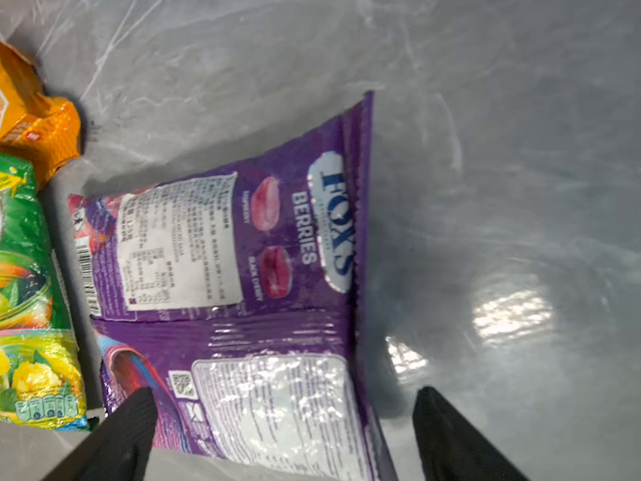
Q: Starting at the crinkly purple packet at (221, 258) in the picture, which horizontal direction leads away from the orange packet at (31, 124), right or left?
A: right
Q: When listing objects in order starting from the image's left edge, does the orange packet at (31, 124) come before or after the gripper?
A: before
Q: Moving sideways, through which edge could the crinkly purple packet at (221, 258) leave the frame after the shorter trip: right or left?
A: left
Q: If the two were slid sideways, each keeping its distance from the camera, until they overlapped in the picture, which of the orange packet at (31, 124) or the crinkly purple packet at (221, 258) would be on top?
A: the crinkly purple packet
